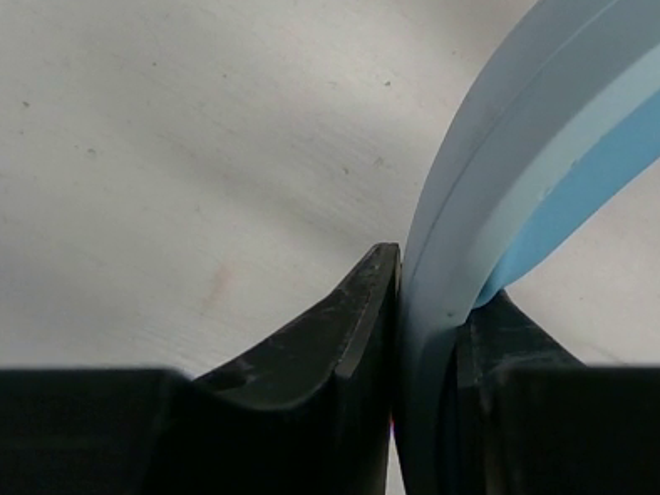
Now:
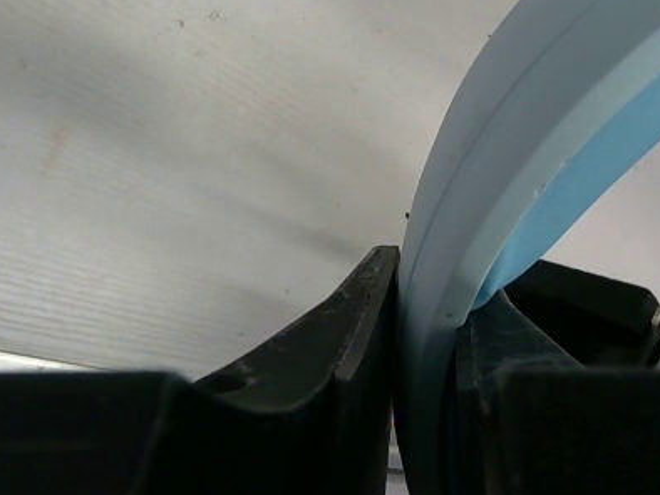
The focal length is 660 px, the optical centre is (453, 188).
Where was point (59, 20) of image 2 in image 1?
[233, 168]
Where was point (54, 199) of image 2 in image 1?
[208, 339]
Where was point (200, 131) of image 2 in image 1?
hidden
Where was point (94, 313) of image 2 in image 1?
hidden
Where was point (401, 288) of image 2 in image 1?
on the gripper
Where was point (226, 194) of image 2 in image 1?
hidden
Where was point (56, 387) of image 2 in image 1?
on the gripper
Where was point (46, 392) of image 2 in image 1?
on the gripper
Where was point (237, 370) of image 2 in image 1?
on the gripper
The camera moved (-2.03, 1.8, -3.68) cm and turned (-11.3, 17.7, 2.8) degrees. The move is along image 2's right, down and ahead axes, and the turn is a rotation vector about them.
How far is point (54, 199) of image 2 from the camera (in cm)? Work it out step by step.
Same point in image 1: (208, 339)
Lens distortion: small
With the camera's turn undone = (208, 339) rotated by (11.3, -17.7, -2.8) degrees = (-45, 239)
Shift in x = -45 − 54 = -99 px
Pixels from centre = -45 − 453 = -498 px
Depth = (focal length × move right − pixels from centre × move ahead) ÷ shift = (660 × (-2.03) − (-498) × (-3.68)) ÷ (-99) = (-1339.8 − 1832.64) ÷ (-99) = -3172.44 ÷ (-99) = 32.0 cm
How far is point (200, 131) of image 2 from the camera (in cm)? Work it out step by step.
Same point in image 1: hidden, so can't triangulate
Depth ≈ 37.3 cm
